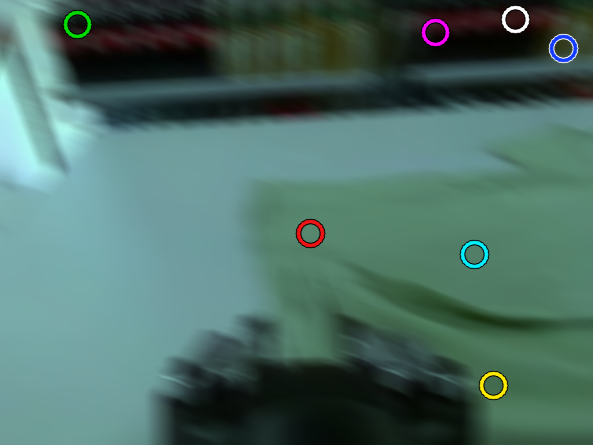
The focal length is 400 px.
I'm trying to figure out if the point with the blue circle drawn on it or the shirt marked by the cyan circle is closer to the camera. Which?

the shirt marked by the cyan circle

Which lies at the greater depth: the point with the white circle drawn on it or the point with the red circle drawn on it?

the point with the white circle drawn on it

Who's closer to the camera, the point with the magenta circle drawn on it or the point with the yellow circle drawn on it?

the point with the yellow circle drawn on it

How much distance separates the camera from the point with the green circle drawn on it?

about 0.999 m

